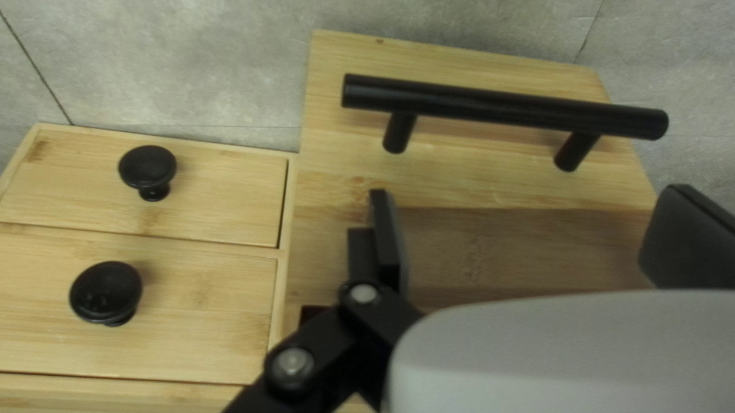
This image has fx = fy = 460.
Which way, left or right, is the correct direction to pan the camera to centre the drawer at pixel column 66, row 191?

left

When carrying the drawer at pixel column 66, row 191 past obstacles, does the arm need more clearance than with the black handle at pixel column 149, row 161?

yes

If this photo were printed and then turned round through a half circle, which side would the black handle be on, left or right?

right

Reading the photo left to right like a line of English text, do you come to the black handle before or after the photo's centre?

before

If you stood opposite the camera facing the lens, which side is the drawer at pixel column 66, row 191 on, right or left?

right

